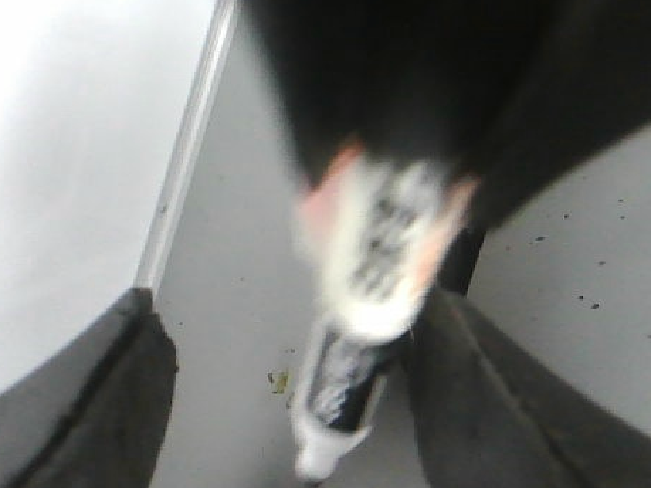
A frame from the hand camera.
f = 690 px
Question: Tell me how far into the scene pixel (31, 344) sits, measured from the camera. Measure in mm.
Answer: 321

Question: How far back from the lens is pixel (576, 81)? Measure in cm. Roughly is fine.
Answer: 7

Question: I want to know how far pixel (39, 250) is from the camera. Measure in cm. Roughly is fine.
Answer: 31

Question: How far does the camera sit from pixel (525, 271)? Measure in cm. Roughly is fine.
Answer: 81

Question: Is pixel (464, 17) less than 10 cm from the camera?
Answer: yes

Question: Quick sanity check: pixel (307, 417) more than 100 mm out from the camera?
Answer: yes

